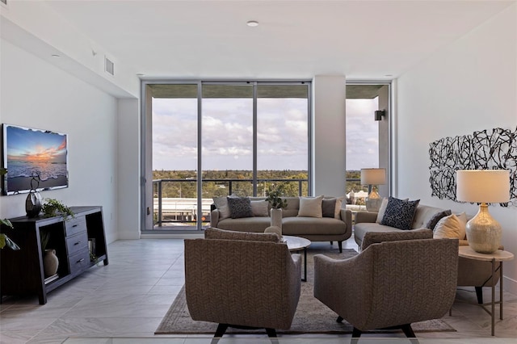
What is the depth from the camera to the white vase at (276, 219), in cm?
433.2
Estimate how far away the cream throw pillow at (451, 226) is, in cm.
332.6
